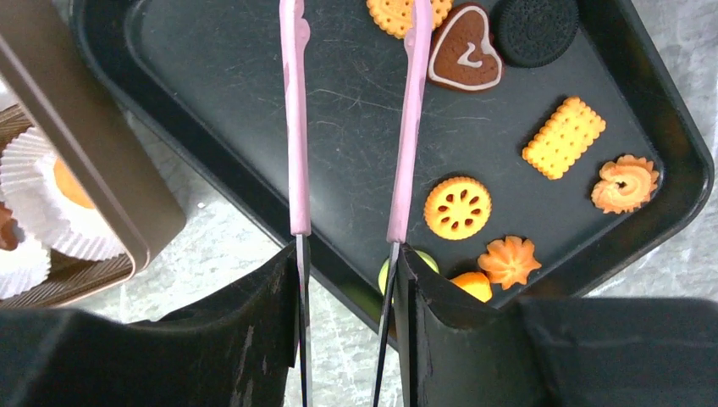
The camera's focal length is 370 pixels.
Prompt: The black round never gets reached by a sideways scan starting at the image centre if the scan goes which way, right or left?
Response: Left.

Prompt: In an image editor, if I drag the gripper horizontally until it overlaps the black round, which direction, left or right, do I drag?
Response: Right.

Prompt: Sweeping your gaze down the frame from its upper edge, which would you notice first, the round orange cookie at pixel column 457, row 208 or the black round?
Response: The black round.

